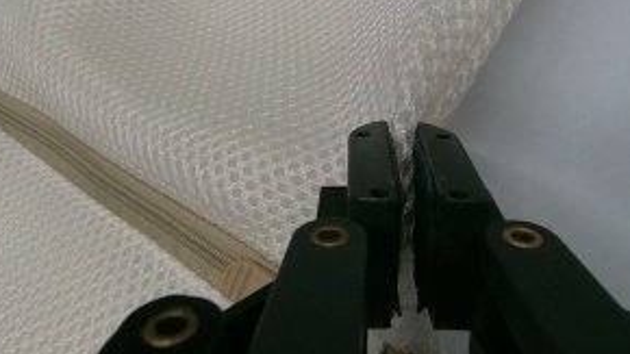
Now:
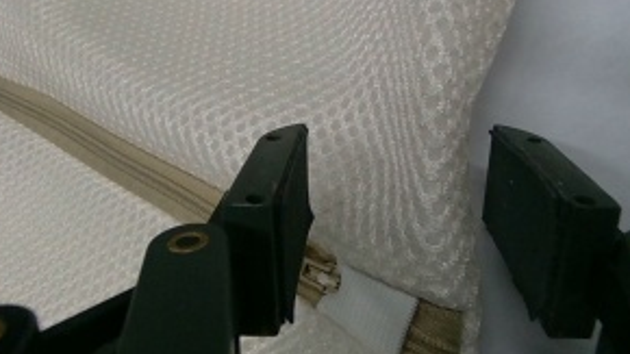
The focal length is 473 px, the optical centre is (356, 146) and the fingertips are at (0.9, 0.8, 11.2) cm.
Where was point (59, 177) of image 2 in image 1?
[46, 195]
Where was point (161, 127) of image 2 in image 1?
[154, 155]
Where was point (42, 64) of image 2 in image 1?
[40, 81]
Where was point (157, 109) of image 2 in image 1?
[151, 138]
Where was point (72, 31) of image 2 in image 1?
[76, 54]
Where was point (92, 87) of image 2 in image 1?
[88, 110]
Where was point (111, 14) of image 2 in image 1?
[117, 42]
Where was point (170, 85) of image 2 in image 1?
[166, 115]
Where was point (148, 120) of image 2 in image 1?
[142, 147]
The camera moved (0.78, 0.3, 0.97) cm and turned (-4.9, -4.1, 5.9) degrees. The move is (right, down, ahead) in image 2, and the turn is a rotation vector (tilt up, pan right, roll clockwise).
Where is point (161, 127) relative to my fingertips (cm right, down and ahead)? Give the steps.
Same point in image 1: (154, 155)
Lens distortion: small
Without the rotation = (154, 155) rotated by (4.9, 4.1, -5.9) degrees = (193, 133)
Shift in x = 193 - 161 = 32 px
Pixels from centre = 193 - 356 = -163 px
Depth = (focal length * move right - pixels from centre * move ahead) / shift = (473 * 0.78 - (-163) * 0.97) / 32 = (368.94 - (-158.11)) / 32 = 527.05 / 32 = 16.5 cm
Right of the camera = (x - centre x) * depth / focal length = (161 - 356) * 16.5 / 473 = -6.8 cm
Down from the camera = (y - centre y) * depth / focal length = (127 - 146) * 16.5 / 473 = -0.7 cm
From the fingertips = (right, down, depth) - fingertips = (-6.8, -0.7, 16.5) - (0.9, 0.8, 11.2) = (-7.7, -1.5, 5.3) cm
Would the fingertips close on that exact spot? no
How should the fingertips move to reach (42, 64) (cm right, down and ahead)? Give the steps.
Same point in image 1: (40, 81)
Lens distortion: small
Without the rotation = (40, 81) rotated by (4.9, 4.1, -5.9) degrees = (77, 73)
Shift in x = 77 - 42 = 35 px
Pixels from centre = 77 - 356 = -279 px
Depth = (focal length * move right - pixels from centre * move ahead) / shift = (473 * 0.78 - (-279) * 0.97) / 35 = (368.94 - (-270.63)) / 35 = 639.57 / 35 = 18.3 cm
Right of the camera ~ -12.3 cm
Down from the camera ~ -3.2 cm
From the fingertips = (right, down, depth) - fingertips = (-12.3, -3.2, 18.3) - (0.9, 0.8, 11.2) = (-13.2, -4.0, 7.1) cm
Would the fingertips close on that exact spot? no
